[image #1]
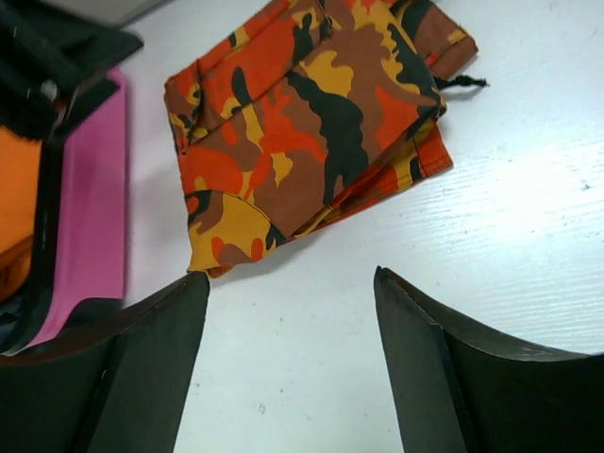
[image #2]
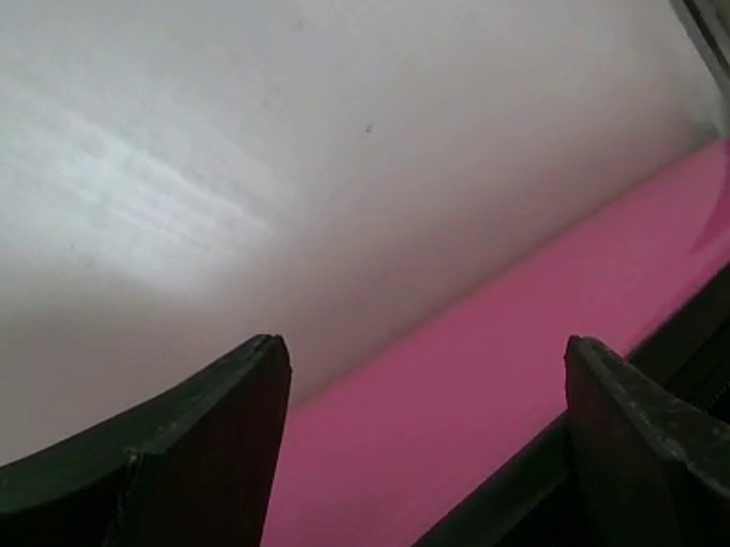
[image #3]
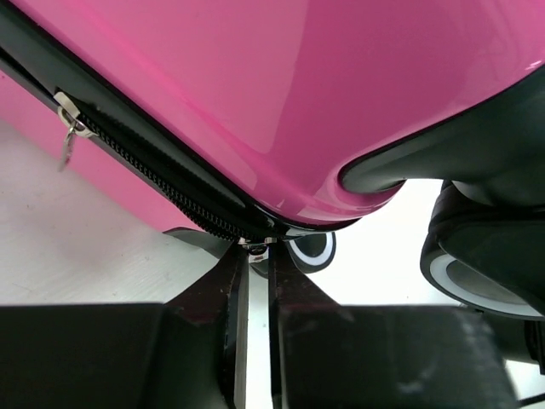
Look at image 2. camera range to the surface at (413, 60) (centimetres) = 25
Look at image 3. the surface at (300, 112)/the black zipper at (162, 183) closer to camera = surface at (300, 112)
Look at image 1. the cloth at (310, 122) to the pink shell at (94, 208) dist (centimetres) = 26
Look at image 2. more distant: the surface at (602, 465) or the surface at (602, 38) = surface at (602, 38)
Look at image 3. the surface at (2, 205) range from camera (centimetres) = 18
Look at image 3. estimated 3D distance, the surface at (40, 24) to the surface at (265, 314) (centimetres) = 23
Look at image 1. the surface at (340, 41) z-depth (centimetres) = 34
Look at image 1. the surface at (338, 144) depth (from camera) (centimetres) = 32
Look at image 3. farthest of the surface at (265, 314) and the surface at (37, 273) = surface at (265, 314)
